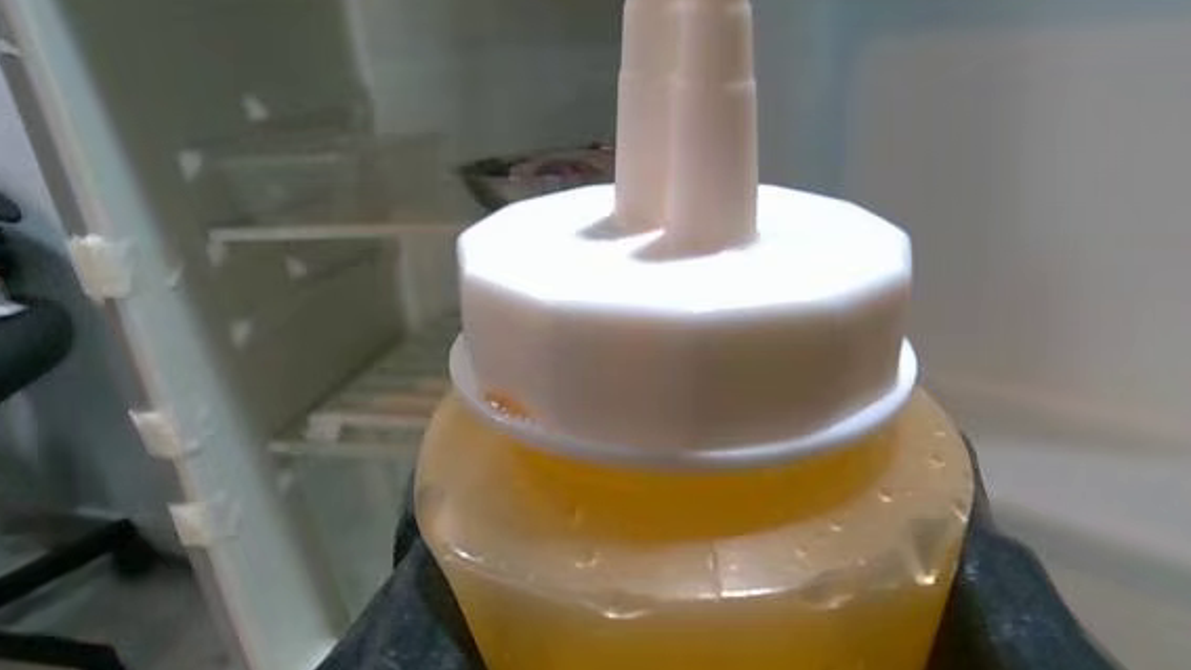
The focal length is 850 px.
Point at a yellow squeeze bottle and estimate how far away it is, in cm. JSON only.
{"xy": [696, 490], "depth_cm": 5.9}
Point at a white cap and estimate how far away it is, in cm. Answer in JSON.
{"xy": [719, 330], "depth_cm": 5.5}
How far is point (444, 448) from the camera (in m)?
0.069
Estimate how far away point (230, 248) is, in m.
0.648
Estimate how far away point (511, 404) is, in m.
0.062
